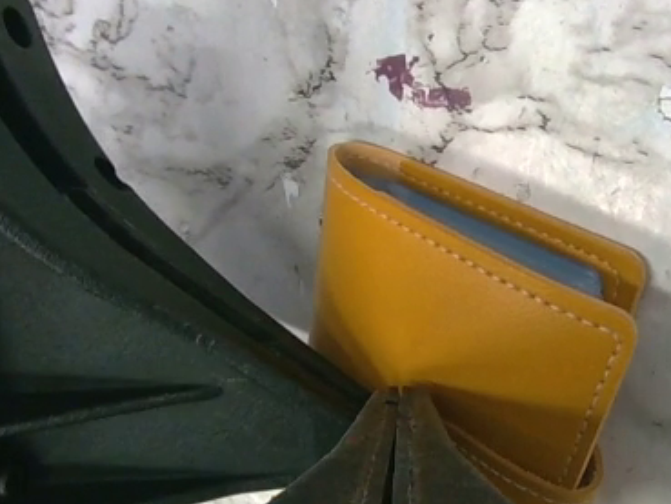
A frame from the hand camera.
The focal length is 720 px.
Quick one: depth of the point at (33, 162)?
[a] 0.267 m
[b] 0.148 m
b
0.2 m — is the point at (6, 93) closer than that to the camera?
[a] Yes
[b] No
a
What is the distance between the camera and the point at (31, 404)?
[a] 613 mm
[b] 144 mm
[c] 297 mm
b
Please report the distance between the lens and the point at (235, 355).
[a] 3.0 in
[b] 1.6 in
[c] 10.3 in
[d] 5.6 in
d
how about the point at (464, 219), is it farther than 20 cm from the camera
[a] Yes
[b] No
b
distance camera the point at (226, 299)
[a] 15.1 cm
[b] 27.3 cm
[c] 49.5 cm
a
